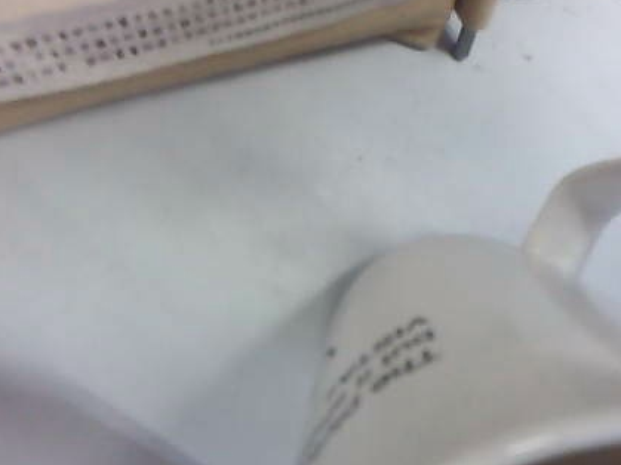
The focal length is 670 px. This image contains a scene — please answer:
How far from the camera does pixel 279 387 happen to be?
7.23 inches

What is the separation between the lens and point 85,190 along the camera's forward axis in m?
0.182

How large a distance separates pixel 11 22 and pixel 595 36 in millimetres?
173

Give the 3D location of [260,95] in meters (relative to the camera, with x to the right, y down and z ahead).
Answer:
(-0.014, -0.039, 0.194)

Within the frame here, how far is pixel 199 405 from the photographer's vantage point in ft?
0.588

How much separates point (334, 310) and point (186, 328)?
0.040 m

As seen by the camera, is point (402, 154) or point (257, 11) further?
point (402, 154)

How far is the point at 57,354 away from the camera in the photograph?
0.574 feet

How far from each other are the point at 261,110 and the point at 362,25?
3.7cm

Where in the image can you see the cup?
(515, 378)

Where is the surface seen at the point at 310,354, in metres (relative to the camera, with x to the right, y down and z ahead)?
(0.000, 0.034, 0.186)

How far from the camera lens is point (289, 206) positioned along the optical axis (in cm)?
19.1

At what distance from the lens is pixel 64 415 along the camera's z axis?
0.568 ft

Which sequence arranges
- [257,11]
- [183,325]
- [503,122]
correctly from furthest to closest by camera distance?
[503,122], [183,325], [257,11]

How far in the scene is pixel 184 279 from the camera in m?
0.183

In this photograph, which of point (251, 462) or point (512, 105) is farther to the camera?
point (512, 105)

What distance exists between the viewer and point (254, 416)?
0.595ft
